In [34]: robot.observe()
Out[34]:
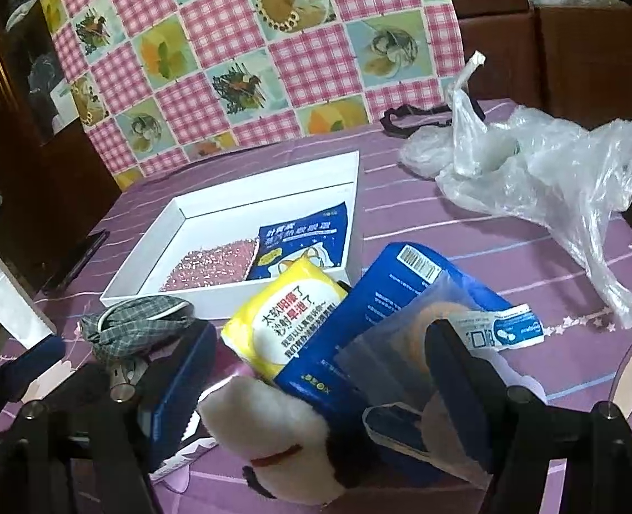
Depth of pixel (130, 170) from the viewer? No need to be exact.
681 mm.
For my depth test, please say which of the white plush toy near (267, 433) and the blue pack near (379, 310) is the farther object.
The blue pack.
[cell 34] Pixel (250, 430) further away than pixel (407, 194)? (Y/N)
N.
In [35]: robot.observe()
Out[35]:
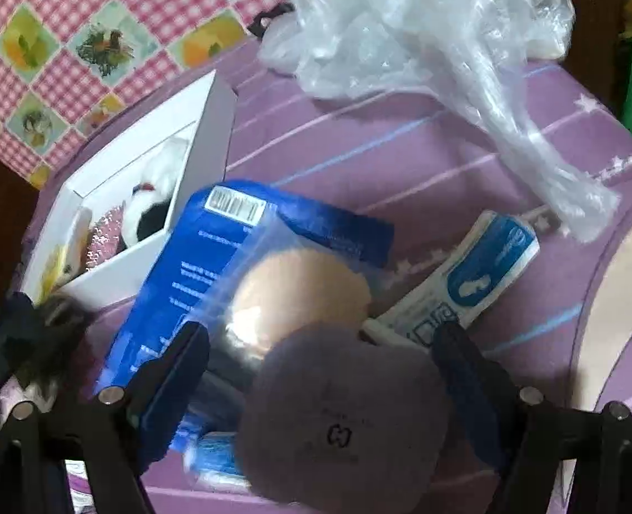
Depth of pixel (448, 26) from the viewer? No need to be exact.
86 mm.
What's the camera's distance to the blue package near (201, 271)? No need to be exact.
140 mm.
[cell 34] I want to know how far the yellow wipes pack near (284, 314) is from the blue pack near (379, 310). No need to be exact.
54 mm.
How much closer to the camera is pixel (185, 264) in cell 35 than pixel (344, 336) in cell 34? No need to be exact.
35 mm.
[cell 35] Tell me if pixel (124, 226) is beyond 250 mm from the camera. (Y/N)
N.
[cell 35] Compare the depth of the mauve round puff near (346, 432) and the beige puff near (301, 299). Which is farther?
The beige puff.
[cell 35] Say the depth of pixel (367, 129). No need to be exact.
197 mm.
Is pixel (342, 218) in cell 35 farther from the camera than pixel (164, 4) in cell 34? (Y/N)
N.
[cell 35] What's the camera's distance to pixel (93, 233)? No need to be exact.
253 mm.
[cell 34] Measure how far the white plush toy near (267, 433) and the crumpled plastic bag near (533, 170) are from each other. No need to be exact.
230 mm.
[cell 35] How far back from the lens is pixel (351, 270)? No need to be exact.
129 mm.
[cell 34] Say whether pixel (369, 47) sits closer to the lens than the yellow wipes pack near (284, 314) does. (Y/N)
N.
